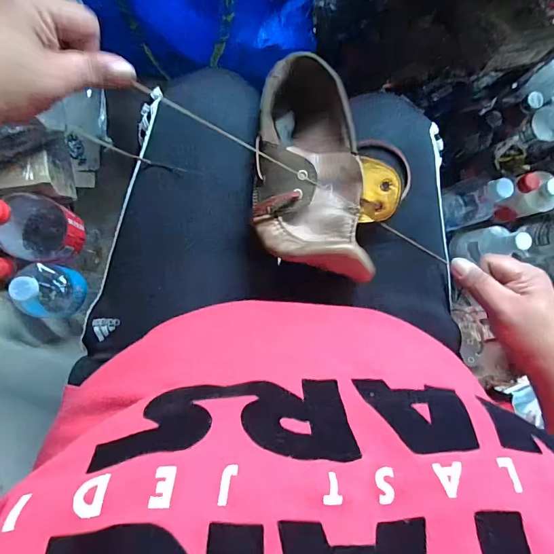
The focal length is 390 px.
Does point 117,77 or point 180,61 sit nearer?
point 117,77

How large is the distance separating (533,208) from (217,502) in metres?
0.782

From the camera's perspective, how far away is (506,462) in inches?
6.29

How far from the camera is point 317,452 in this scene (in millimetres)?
162

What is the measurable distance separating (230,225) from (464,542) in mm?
270

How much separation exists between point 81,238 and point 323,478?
57.3 centimetres

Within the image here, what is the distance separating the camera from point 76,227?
1.920ft

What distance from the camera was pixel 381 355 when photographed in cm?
24.1

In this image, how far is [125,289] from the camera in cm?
34.0

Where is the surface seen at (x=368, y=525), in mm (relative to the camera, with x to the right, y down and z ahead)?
(34, 94, 146)

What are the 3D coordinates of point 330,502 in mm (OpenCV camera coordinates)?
(20, 85, 147)

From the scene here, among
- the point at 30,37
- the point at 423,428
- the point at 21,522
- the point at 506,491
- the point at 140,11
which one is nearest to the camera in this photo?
the point at 21,522

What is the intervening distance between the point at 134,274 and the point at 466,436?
27.9cm

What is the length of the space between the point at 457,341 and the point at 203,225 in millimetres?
270

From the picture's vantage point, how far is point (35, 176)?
0.539m

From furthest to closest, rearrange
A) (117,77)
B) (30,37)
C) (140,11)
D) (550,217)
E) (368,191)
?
(550,217) → (140,11) → (368,191) → (117,77) → (30,37)

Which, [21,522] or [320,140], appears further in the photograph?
[320,140]

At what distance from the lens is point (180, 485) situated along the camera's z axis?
14.0 cm

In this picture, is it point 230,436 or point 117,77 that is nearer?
point 230,436

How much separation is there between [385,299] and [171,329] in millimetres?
193

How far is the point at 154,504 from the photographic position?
5.29 inches

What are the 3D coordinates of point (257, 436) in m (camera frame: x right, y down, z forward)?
(-0.008, 0.066, 0.160)

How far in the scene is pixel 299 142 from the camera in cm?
40.5
